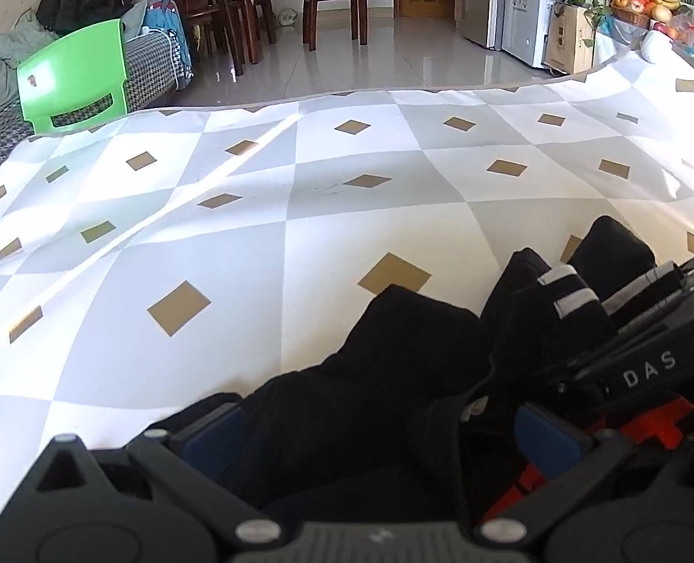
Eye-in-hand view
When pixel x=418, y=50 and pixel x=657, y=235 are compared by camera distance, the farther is pixel x=418, y=50.
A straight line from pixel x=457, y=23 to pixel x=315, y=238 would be 354.9 cm long.
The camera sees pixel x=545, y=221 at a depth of 35.6 cm.
